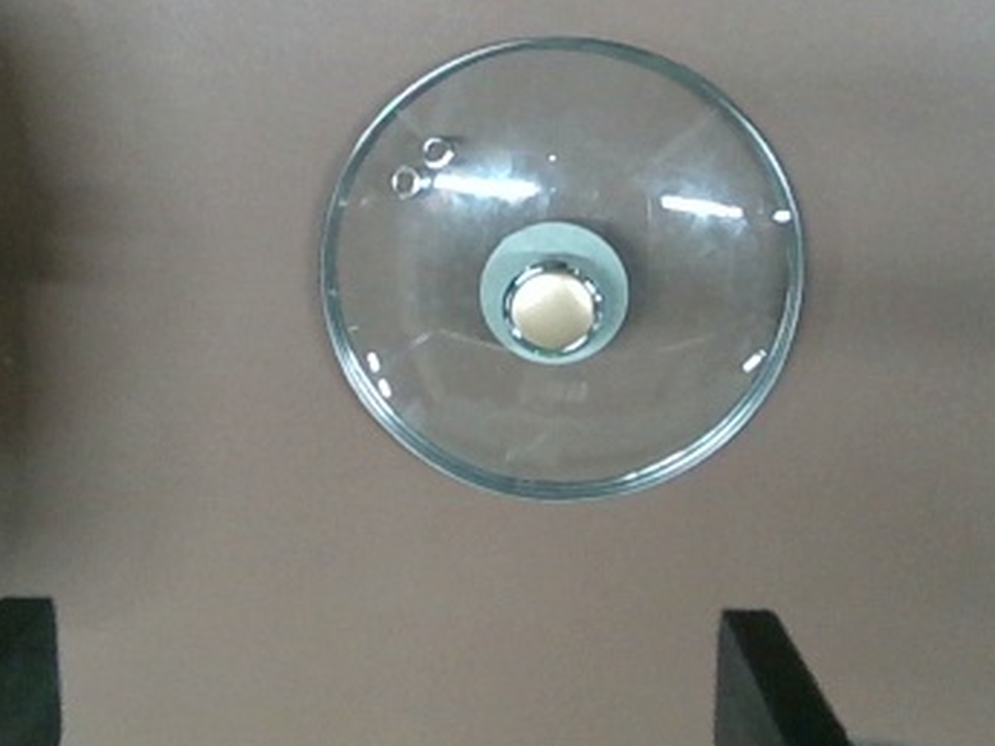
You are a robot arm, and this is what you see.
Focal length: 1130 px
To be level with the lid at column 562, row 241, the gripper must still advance 371 mm.
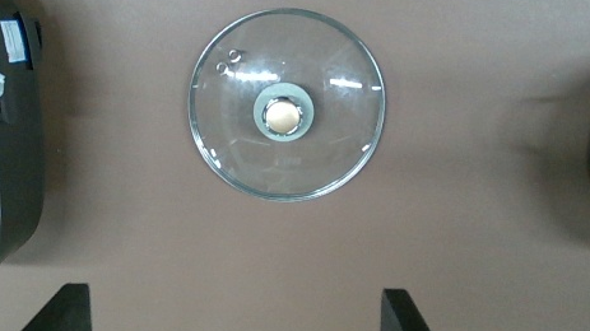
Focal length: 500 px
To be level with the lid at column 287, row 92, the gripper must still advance 415 mm.
